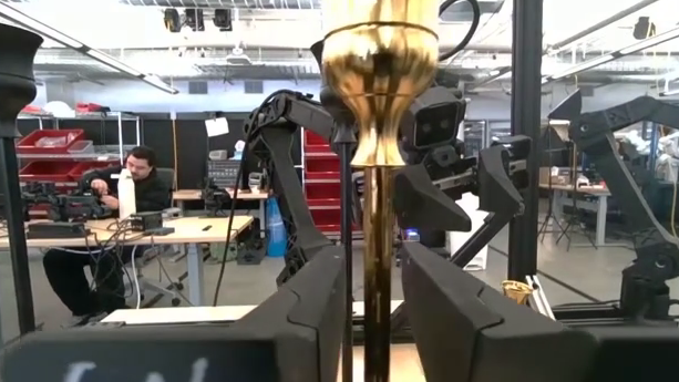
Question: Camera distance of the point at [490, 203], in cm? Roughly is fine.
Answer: 31 centimetres

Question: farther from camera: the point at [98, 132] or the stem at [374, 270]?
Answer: the point at [98, 132]

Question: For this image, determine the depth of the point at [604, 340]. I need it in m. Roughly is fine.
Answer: 0.04 metres

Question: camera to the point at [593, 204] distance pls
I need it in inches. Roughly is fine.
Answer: 177 inches

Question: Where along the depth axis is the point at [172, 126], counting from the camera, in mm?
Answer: 4654 millimetres

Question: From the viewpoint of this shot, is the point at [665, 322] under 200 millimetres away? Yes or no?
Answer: no

